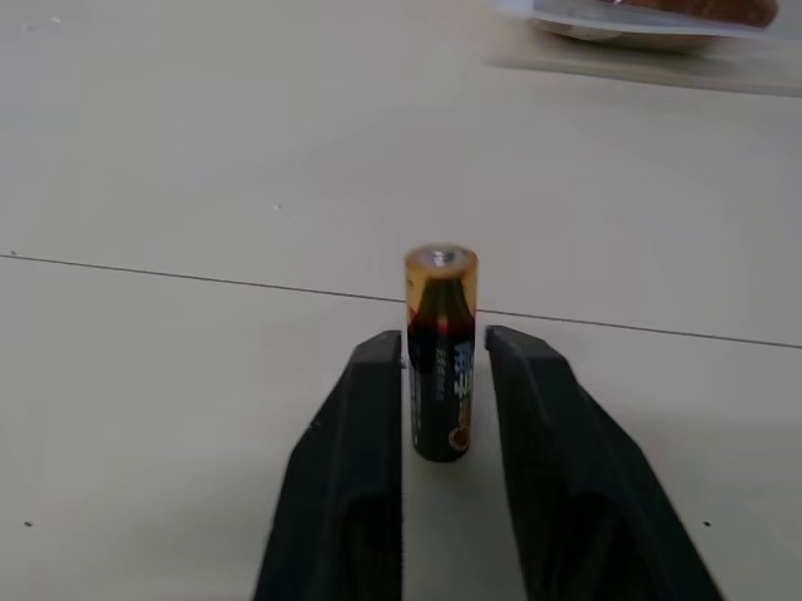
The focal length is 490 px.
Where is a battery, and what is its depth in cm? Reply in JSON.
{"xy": [440, 283], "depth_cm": 8.4}
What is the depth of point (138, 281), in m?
0.154
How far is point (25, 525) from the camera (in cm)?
10.3
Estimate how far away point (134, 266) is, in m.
0.158
